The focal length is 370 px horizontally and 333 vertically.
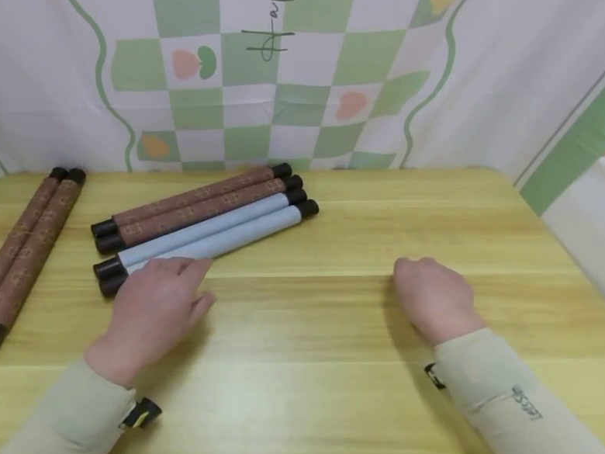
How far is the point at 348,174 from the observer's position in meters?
0.779

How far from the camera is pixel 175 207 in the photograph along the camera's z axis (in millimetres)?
594

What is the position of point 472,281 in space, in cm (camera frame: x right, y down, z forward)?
(25.5, 9.1, 64.0)

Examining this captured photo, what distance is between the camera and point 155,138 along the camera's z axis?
2.050ft

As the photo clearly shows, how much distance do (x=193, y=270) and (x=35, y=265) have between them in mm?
283

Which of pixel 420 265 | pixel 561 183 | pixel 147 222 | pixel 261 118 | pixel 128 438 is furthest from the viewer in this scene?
pixel 561 183

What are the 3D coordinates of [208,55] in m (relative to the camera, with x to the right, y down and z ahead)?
(-0.132, -0.272, 0.505)

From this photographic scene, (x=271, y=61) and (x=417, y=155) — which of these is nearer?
(x=271, y=61)

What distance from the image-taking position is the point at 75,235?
55.9cm

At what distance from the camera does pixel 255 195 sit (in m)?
0.644

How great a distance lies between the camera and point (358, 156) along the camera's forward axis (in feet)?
2.483

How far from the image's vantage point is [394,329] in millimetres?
553

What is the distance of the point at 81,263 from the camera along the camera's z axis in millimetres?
524

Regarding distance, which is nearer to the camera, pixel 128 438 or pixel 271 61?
pixel 128 438

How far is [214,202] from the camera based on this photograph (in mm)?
620

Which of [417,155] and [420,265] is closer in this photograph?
[420,265]

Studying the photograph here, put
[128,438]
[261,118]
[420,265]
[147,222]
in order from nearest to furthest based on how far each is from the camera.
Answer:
1. [128,438]
2. [420,265]
3. [147,222]
4. [261,118]

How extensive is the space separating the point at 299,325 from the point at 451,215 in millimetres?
377

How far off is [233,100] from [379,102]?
0.241 m

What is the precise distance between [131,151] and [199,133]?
0.139 metres

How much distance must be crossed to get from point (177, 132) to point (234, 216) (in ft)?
0.643

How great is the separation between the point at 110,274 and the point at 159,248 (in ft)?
0.269

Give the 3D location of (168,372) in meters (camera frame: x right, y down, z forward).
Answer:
(-0.166, 0.201, 0.444)
